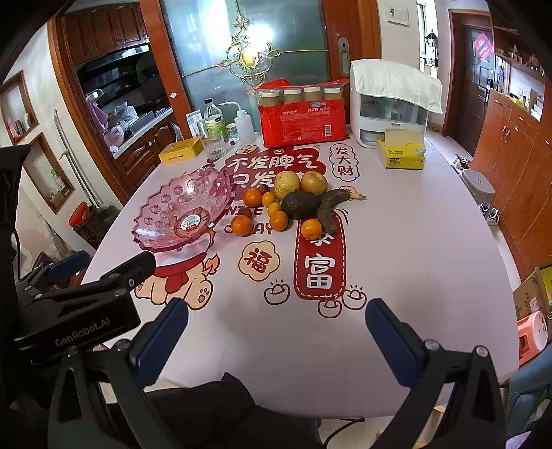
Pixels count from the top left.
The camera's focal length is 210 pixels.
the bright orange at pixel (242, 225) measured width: 46 mm
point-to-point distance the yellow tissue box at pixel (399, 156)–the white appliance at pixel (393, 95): 185 mm
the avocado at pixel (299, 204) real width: 76 mm
